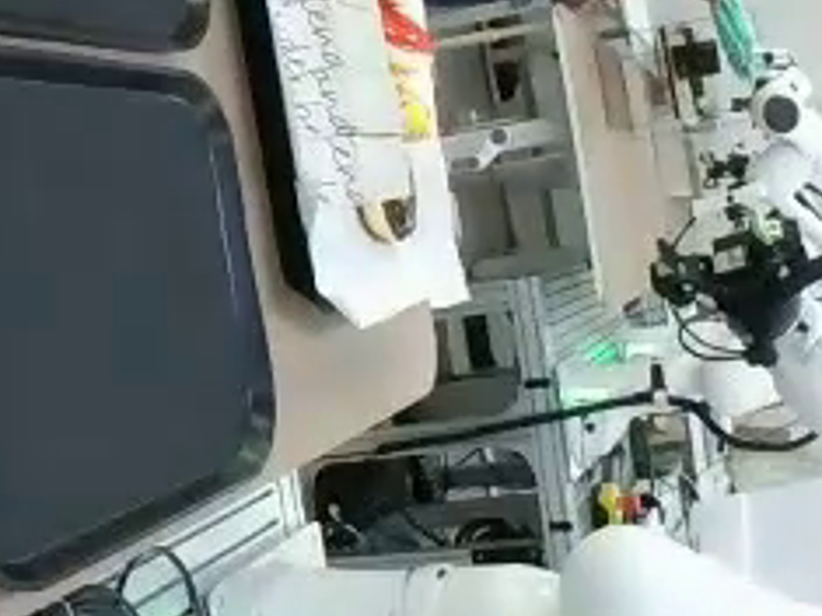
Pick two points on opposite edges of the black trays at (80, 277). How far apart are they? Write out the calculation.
Physical span ~ 26.2 cm
Opposite edges: (47, 59), (122, 543)
Span in pixels = sqrt((122 - 47)**2 + (543 - 59)**2) = 490 px
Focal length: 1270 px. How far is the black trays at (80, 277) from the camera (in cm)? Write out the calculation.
Depth = focal length * physical span / span in pixels = 1270 * 26.2 / 490 = 67.9 cm
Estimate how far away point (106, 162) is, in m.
0.71
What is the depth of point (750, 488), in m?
2.76
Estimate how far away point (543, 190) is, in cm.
244.7
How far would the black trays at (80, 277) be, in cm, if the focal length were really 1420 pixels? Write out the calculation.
Depth = focal length * physical span / span in pixels = 1420 * 26.2 / 490 = 75.9 cm
